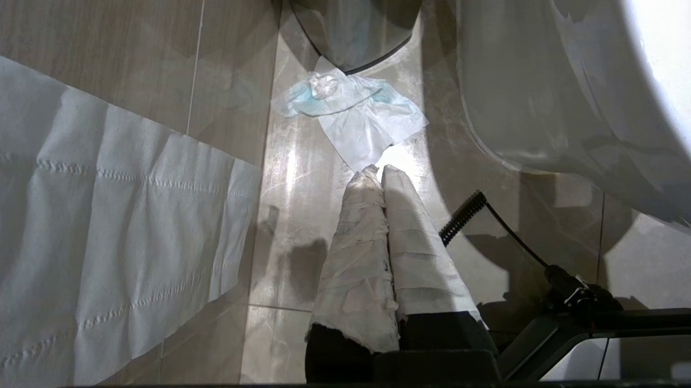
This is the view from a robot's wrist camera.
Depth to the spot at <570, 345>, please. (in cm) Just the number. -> 37.1
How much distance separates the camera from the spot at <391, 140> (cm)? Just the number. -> 63.3
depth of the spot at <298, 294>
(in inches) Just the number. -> 24.2
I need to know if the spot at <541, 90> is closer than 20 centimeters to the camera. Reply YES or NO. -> NO
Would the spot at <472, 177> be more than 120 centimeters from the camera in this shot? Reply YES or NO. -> NO
